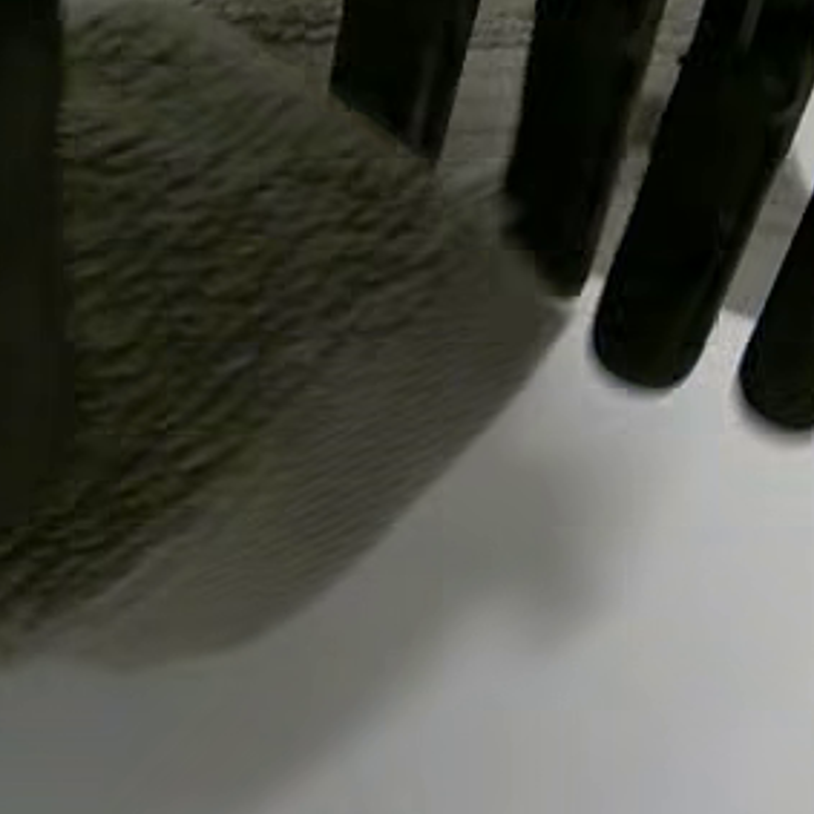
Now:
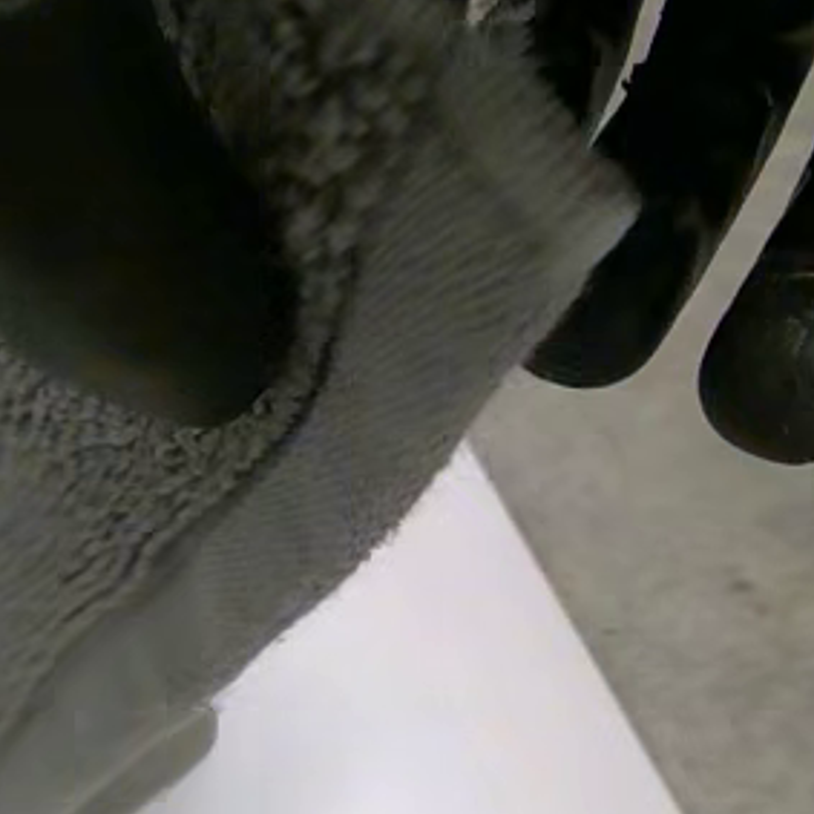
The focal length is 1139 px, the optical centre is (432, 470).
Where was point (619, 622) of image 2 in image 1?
out of view
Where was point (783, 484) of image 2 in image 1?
out of view
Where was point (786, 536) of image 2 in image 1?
out of view
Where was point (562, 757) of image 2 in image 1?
out of view
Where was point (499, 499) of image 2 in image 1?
out of view
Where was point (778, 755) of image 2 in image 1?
out of view
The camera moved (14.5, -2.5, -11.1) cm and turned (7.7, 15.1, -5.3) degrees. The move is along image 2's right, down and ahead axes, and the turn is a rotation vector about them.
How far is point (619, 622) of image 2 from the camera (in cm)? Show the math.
In image 1: out of view, so can't triangulate
Estimated depth ≈ 71.5 cm
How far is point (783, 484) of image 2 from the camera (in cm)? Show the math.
In image 1: out of view, so can't triangulate
Estimated depth ≈ 65.7 cm
